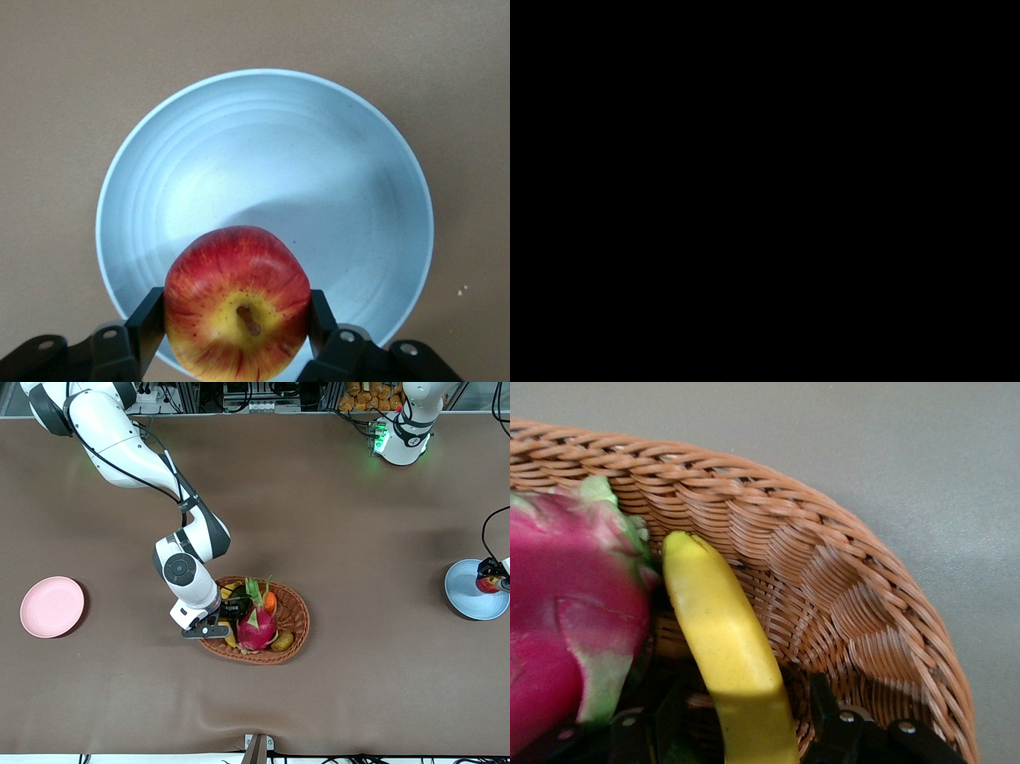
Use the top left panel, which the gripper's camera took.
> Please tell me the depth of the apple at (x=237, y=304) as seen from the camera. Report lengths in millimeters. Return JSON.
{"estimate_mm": 131}
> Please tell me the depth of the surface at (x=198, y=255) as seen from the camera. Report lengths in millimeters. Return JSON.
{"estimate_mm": 136}
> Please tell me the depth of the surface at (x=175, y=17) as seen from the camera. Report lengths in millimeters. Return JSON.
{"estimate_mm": 188}
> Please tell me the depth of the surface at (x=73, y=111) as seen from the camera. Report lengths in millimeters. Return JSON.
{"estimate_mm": 199}
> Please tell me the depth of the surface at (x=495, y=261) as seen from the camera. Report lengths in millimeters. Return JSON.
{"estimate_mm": 212}
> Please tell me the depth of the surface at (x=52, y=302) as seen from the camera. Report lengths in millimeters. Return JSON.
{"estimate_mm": 221}
